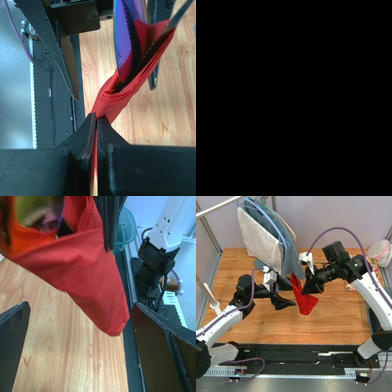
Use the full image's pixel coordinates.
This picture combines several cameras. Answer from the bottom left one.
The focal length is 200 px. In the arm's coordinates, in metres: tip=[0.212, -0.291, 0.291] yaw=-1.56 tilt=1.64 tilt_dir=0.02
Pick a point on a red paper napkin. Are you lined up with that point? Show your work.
Red paper napkin: pixel (85, 272)
Where the gripper would land if lowered straight down: (80, 309)
Error right in the image: about -0.001 m
Error up in the image: about -0.005 m (as if seen from straight overhead; perspective puts the point's pixel above the landing spot)
Image right, in the arm's axes = (cos(yaw), sin(yaw)) = (cos(-1.56), sin(-1.56)) = (0.011, -1.000)
Image up, in the arm's axes = (-sin(yaw), cos(yaw)) = (1.000, 0.011)
Move = error right * image right + error up * image up = -0.001 * (0.011, -1.000) + (-0.005) * (1.000, 0.011) = (-0.005, 0.001) m
Goal = tip + move = (0.212, -0.291) + (-0.005, 0.001) = (0.207, -0.290) m
Distance to move = sqrt((-0.005)^2 + 0.001^2) = 0.005 m
Lined up (within 0.02 m)? 0.005 < 0.02, so yes
